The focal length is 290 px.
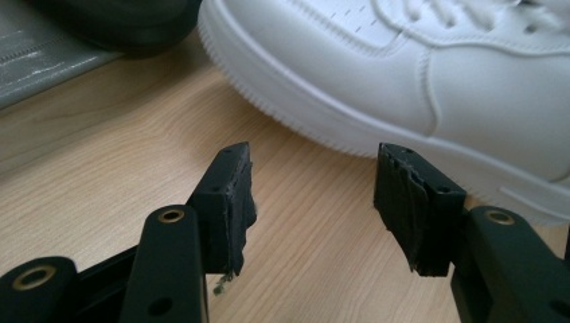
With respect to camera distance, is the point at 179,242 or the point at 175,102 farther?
the point at 175,102

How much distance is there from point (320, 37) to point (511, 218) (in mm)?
108

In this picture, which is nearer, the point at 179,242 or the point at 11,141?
the point at 179,242

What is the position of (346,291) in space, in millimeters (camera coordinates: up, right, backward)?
(-82, 38, -183)

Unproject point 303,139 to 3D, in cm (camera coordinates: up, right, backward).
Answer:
(1.7, 1.4, -22.4)

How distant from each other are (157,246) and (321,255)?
0.470 feet

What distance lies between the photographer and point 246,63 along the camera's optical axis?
0.511 ft

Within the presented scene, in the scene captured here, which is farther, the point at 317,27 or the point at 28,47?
the point at 28,47

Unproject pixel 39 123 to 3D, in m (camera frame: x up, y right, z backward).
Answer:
(0.022, -0.141, -0.166)

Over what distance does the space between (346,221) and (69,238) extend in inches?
6.43

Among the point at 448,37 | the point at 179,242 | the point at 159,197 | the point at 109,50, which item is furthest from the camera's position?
the point at 109,50

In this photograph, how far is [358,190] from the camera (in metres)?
0.220

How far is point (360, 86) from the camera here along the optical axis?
14.5cm

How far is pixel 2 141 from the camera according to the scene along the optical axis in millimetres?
156

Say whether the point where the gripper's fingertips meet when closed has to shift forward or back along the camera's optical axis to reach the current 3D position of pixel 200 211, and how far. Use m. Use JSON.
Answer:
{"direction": "back", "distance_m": 0.036}

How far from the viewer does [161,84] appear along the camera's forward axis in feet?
0.669

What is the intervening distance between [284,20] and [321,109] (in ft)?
0.155

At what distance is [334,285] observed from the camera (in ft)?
0.598

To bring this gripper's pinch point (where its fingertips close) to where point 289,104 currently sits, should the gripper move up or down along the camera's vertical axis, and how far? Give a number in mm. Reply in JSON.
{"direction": "up", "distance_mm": 33}

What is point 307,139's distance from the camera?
225mm

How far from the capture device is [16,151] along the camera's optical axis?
6.16 inches

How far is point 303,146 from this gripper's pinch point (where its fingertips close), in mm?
110

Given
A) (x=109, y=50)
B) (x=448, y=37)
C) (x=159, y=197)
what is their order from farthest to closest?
(x=109, y=50)
(x=159, y=197)
(x=448, y=37)

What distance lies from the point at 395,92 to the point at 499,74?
0.047 metres

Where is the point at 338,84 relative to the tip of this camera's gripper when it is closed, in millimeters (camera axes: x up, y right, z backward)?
(41, 17, -35)

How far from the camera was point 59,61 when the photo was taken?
179 millimetres

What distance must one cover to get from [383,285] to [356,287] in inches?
0.82
